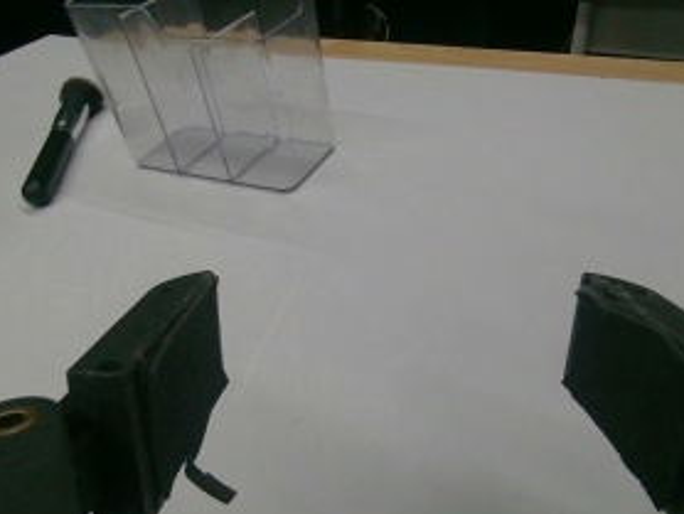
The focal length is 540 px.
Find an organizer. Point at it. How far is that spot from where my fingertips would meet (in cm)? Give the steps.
Where the fingertips would meet: at (395, 326), depth ≈ 11.2 cm
Organizer: at (207, 67), depth ≈ 26.9 cm
Forward = object depth − fingertip depth = 26.9 − 11.2 = 15.7 cm
Right of the fingertips ≈ -8.2 cm
Down from the fingertips ≈ -12.1 cm
Straight-line distance = √(forward² + right² + down²) = √(15.7² + (-8.2)² + (-12.1)²) = 21.5 cm
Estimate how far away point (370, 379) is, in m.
0.206
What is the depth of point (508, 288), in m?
0.234
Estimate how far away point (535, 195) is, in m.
0.281
